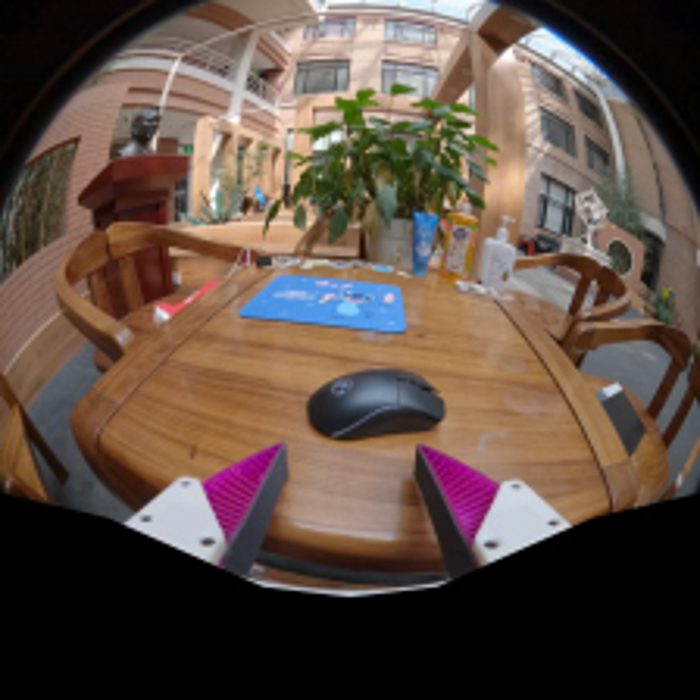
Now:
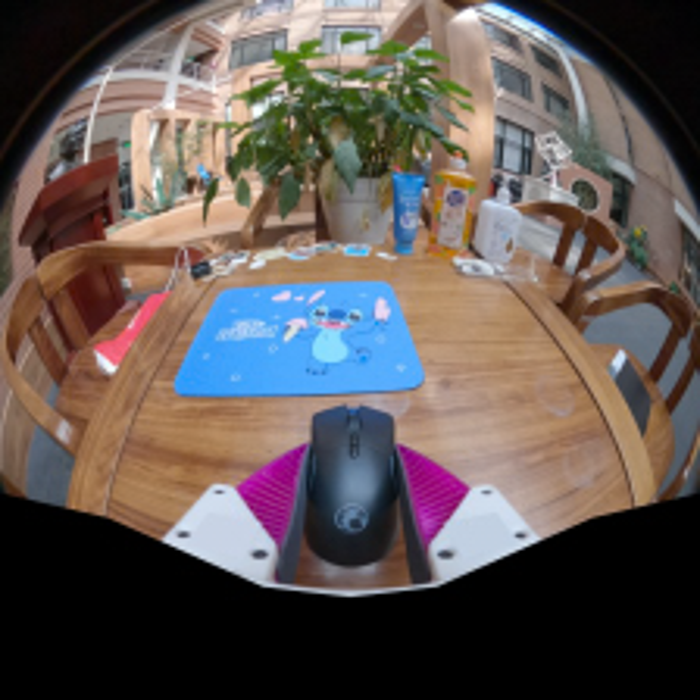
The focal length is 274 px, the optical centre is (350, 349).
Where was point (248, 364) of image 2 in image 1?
[293, 308]
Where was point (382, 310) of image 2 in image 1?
[389, 298]
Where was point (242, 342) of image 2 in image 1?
[290, 299]
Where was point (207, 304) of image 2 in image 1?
[267, 280]
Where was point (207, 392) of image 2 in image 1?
[263, 316]
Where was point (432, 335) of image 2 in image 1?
[420, 315]
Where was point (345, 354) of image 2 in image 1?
[357, 313]
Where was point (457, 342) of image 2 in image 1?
[437, 320]
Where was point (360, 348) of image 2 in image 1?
[368, 311]
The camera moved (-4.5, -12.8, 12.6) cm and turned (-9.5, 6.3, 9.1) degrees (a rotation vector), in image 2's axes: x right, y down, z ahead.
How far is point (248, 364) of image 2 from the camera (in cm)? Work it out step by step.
Same point in image 1: (293, 308)
Lens distortion: small
Corrected for the turn = (293, 308) rotated by (9.5, -6.3, -9.1) degrees = (248, 271)
Disparity in y = 271 - 364 = -93 px
Pixels from centre = 271 - 349 = -78 px
Depth = (focal length * move down - pixels from centre * move ahead) / disparity = (274 * (-12.8) - (-78) * 12.6) / (-93) = (-3507.2 - (-982.8)) / (-93) = -2524.4 / (-93) = 27.1 cm
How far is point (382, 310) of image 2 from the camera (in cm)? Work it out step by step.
Same point in image 1: (389, 298)
Lens distortion: small
Corrected for the turn = (389, 298) rotated by (9.5, -6.3, -9.1) degrees = (347, 246)
Disparity in y = 246 - 310 = -64 px
Pixels from centre = 246 - 349 = -103 px
Depth = (focal length * move down - pixels from centre * move ahead) / disparity = (274 * (-12.8) - (-103) * 12.6) / (-64) = (-3507.2 - (-1297.8)) / (-64) = -2209.4 / (-64) = 34.5 cm
